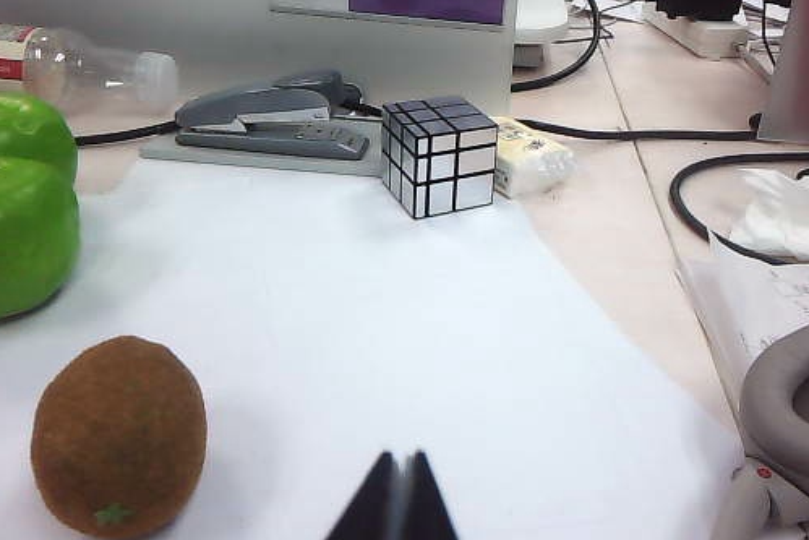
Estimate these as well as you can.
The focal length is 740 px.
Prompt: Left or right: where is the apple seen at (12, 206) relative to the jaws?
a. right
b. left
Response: b

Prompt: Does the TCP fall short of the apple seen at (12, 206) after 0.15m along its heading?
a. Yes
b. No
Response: a

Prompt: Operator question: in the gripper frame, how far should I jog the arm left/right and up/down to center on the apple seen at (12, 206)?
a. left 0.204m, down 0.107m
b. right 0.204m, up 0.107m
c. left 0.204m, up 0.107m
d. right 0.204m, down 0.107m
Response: a

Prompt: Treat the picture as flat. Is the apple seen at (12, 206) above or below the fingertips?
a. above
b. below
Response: a

